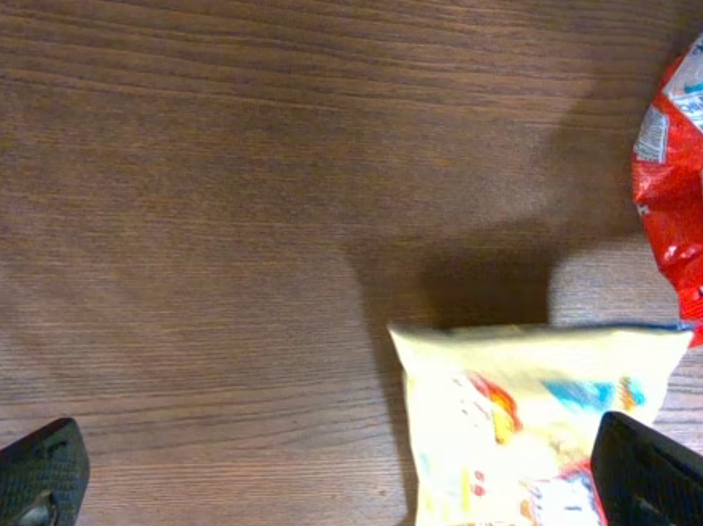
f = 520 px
Express the yellow packet's location in a fingertip-centered frame whose axes match the camera (x right, y down, z forward). Units: centimeters.
(7.3, 2.0, 12.4)
